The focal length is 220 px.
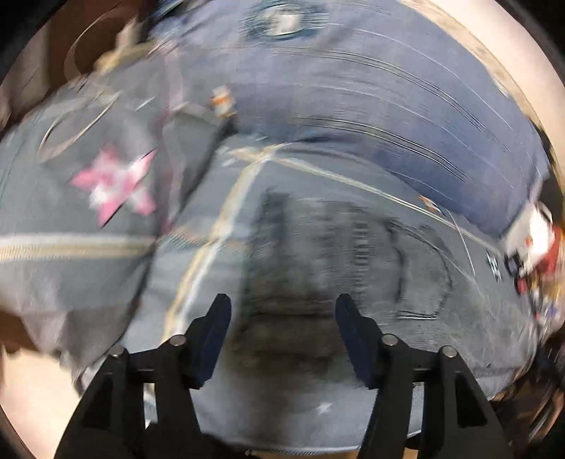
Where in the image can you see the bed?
(71, 246)

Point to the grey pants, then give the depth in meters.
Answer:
(339, 254), 0.209 meters

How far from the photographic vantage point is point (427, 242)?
0.938 feet

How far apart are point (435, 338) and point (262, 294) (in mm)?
232

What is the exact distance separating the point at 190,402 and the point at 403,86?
542 millimetres

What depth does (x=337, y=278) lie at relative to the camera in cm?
20.0

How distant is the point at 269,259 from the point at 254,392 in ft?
0.42

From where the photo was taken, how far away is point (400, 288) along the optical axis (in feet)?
0.66

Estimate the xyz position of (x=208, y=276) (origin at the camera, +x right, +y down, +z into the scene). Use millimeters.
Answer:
(-75, 36, 213)

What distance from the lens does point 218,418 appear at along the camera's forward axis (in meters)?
0.14

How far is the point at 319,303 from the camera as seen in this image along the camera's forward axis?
18.9cm

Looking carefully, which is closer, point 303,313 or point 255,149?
point 303,313

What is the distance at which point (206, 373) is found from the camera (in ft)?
0.22

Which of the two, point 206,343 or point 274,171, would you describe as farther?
point 274,171

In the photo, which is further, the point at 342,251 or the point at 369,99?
the point at 369,99

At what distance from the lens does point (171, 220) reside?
23.7 centimetres

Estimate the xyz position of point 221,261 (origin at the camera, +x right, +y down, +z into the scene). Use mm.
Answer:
(-63, 21, 224)

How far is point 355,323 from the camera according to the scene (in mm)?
87

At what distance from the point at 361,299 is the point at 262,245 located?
0.356 ft
